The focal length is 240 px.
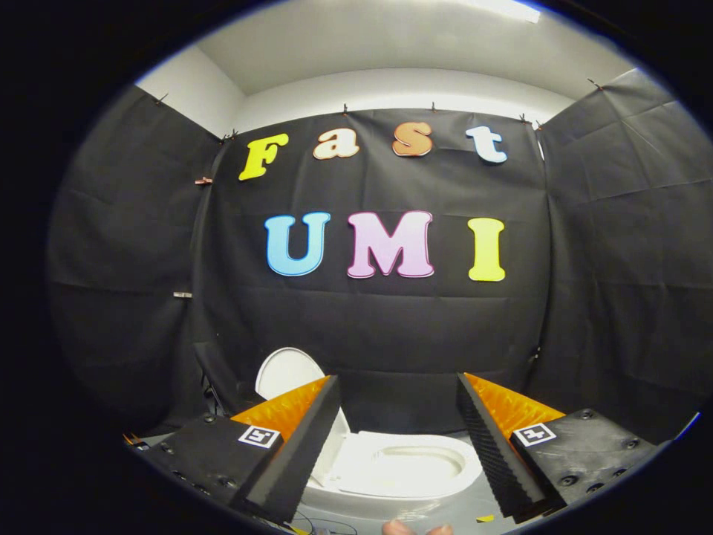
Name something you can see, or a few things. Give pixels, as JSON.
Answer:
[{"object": "white toilet", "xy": [396, 475]}]

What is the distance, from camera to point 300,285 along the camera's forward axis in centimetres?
106.1

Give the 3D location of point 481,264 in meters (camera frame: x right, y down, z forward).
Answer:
(0.522, -0.018, 0.909)

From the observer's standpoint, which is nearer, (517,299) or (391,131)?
(517,299)

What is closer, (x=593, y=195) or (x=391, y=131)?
(x=593, y=195)

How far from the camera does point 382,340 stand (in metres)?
0.98

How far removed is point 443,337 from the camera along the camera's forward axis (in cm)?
93.3

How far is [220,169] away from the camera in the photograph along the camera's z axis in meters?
1.21

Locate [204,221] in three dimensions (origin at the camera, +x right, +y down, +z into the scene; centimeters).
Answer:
(-91.0, -30.0, 116.4)

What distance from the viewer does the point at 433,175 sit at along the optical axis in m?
0.98

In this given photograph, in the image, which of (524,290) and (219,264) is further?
(219,264)

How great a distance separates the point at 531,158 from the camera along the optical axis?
0.88 meters

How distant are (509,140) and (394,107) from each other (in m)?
0.68

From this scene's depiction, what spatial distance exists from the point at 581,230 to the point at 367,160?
1059 mm

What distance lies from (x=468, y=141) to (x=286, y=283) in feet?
3.94

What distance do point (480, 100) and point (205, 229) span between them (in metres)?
1.88

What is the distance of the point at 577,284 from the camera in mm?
675

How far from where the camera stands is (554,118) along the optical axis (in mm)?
665
